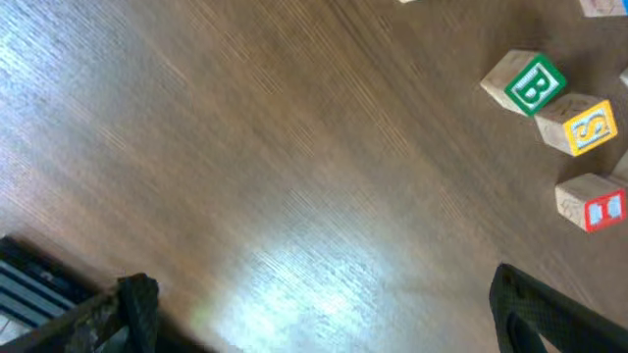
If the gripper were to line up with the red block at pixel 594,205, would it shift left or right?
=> right
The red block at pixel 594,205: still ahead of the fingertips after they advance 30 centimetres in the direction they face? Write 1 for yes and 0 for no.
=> 0
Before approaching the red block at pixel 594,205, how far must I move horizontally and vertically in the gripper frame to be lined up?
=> right: 21.7 centimetres, down: 5.5 centimetres
